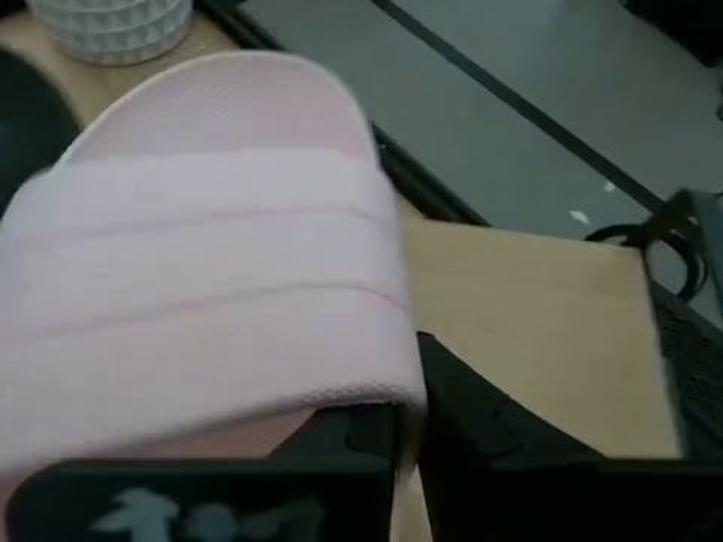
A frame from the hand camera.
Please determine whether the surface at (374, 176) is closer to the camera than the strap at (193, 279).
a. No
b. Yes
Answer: a.
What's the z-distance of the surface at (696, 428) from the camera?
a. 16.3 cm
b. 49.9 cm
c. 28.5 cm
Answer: c.
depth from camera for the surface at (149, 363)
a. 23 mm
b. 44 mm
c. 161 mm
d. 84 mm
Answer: d.
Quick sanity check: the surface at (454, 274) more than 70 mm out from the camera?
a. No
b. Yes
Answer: b.
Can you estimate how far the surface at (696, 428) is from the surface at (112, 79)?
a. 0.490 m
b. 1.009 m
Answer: a.
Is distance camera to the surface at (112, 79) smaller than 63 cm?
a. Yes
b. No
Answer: a.
